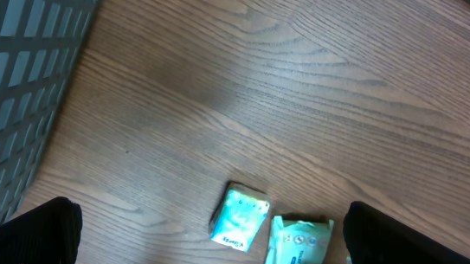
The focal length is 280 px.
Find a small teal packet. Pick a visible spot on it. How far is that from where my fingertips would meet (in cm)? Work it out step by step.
Where the fingertips would meet: at (207, 214), depth ≈ 9.5 cm
Small teal packet: at (299, 238), depth ≈ 35.4 cm
Forward = object depth - fingertip depth = 35.4 - 9.5 = 25.9 cm
Right of the fingertips ≈ 11.5 cm
Down from the fingertips ≈ 12.3 cm
Total distance = sqrt(forward^2 + right^2 + down^2) = sqrt(25.9^2 + 11.5^2 + 12.3^2) = 30.9 cm
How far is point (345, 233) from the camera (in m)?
0.096
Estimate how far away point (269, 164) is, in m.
0.353
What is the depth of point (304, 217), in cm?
36.9
